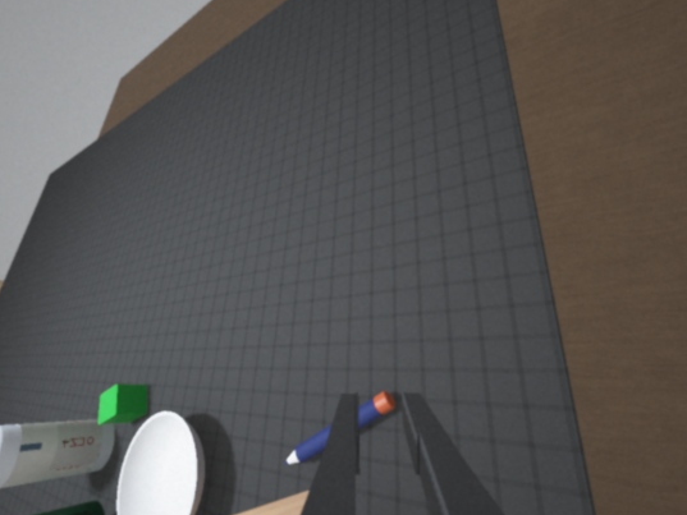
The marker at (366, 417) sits 9.5 inches from the camera.
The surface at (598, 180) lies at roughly 40.9 inches from the camera.
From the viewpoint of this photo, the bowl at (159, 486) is 13.4 inches away.
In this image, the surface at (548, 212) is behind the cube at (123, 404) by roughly 27.2 inches.
